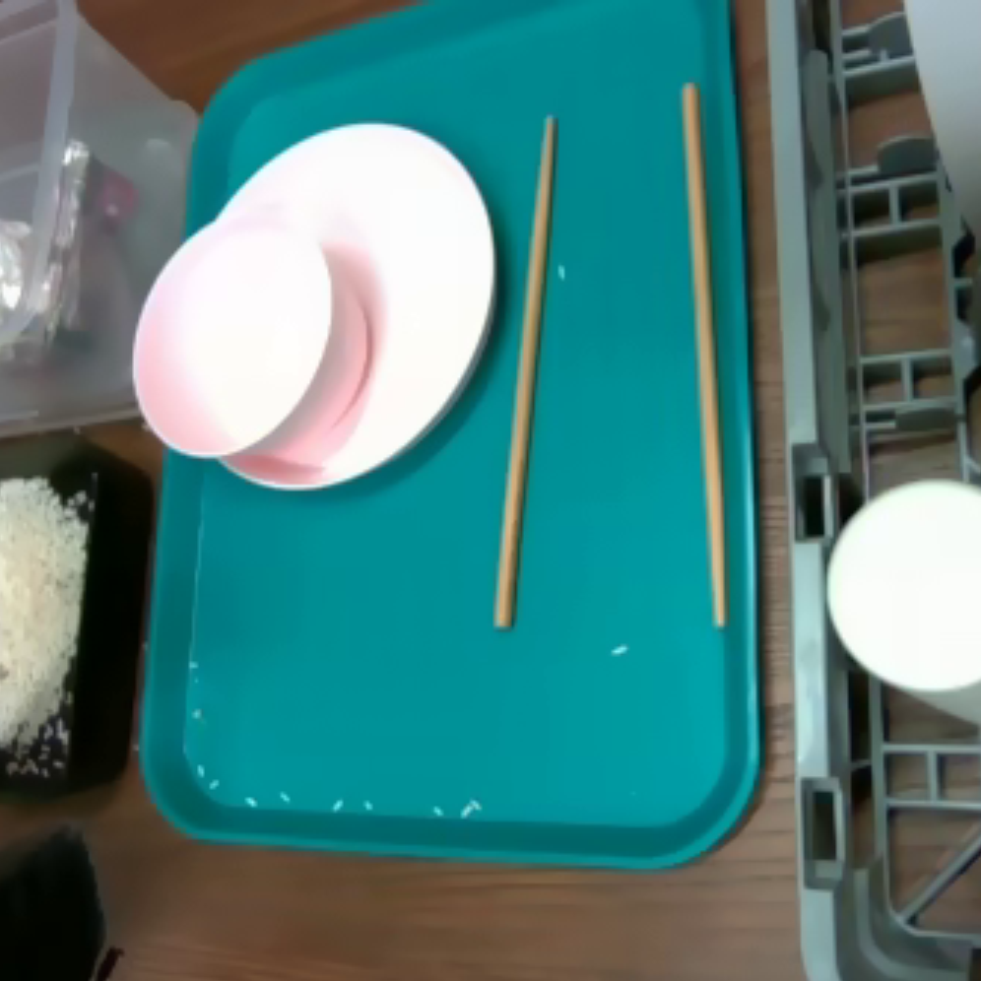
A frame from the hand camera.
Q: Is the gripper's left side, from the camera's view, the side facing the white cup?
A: No.
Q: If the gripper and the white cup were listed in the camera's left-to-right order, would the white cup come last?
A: Yes.
